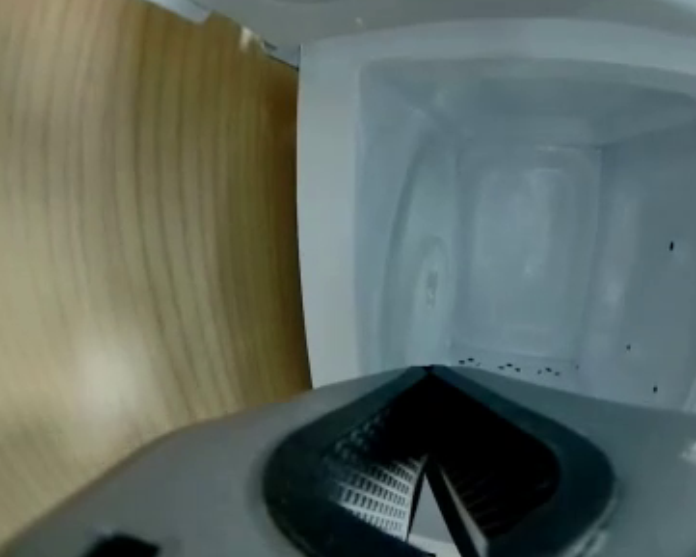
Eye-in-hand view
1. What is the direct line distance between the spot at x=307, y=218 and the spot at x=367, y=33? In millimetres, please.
My estimate is 77 millimetres.
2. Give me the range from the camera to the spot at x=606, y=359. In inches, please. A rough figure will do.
About 9 inches from the camera.
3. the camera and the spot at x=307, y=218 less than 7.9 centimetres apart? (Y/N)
N
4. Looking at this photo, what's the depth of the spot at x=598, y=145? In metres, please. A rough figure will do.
0.22 metres, roughly.
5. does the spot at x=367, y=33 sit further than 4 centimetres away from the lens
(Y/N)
Y
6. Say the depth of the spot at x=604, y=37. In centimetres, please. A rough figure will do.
Maybe 5 centimetres.
